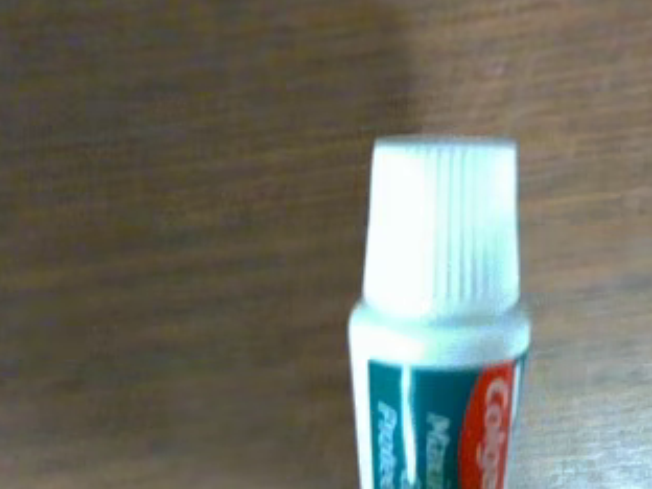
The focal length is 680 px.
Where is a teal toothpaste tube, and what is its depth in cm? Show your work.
Location: (441, 327)
Edge pixels: (358, 423), (513, 423)
Span in the image = 513 - 358 = 155 px
Physical span ≈ 1.8 cm
Distance = focal length × physical span / span in the image = 680 × 1.8 / 155 = 7.9 cm
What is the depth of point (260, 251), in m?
0.10
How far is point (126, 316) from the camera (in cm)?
10.2
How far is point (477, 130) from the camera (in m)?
0.10
